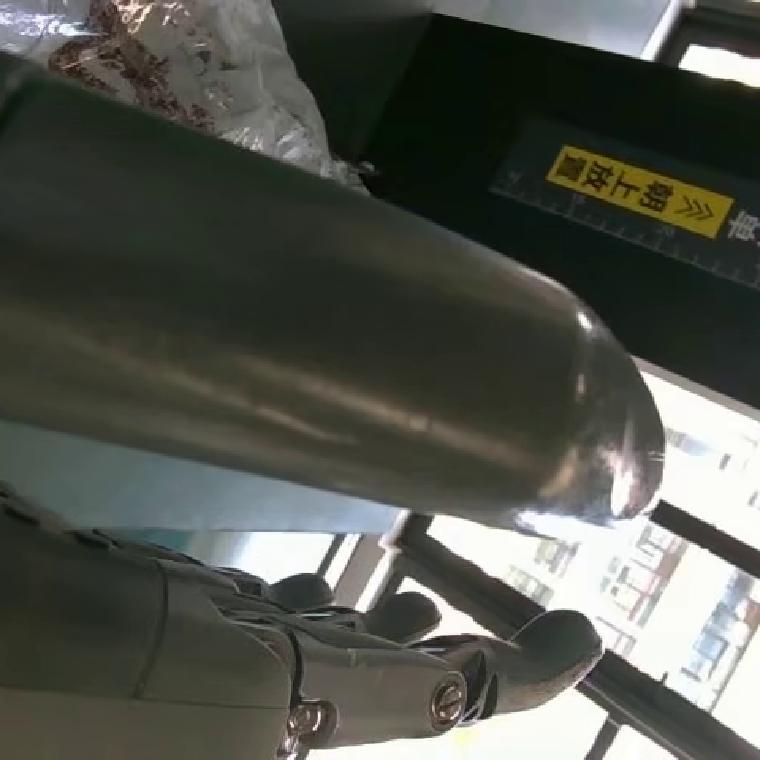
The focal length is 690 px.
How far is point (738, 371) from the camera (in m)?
0.305
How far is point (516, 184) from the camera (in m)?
0.363
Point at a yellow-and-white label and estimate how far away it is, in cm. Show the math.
Pixel: (714, 219)
Edges: (555, 162), (726, 219)
Apparent span = sqrt((726 - 555)**2 + (219 - 162)**2) = 180 px
True span ~ 8.9 cm
Depth = focal length * true span / apparent span = 690 * 8.9 / 180 = 34.1 cm
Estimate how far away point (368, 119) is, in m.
0.395
